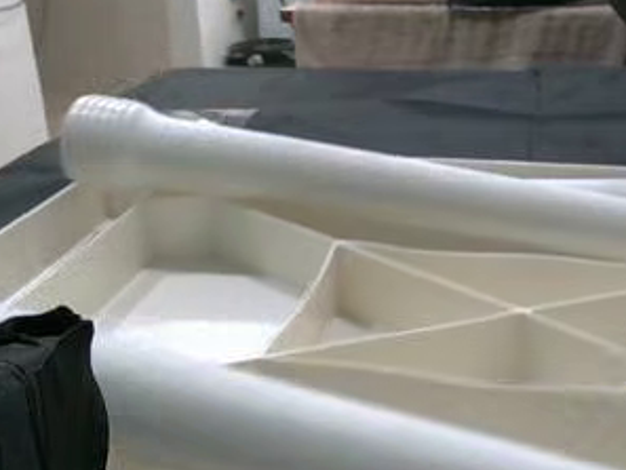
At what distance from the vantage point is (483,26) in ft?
4.103

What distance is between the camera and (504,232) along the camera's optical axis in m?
0.366

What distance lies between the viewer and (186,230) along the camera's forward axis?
418mm

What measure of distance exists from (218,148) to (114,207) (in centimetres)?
6.7

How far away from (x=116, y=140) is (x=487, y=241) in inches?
7.24

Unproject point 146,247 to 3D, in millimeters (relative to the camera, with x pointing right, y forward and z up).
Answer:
(-82, 421, -6)

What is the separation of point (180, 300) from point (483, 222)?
0.139 m

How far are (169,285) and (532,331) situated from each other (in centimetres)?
19.4

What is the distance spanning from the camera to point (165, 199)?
41.7 centimetres

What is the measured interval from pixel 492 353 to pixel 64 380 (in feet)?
0.616

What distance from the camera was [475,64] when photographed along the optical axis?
1.274m

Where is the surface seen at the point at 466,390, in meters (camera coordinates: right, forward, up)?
(0.040, 0.220, -0.040)

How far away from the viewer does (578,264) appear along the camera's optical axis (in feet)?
1.155

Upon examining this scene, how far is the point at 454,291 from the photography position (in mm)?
325

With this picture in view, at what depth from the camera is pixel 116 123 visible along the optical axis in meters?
0.418

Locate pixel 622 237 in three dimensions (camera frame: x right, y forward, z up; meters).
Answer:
(0.129, 0.357, -0.001)

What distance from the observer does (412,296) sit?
1.109 ft
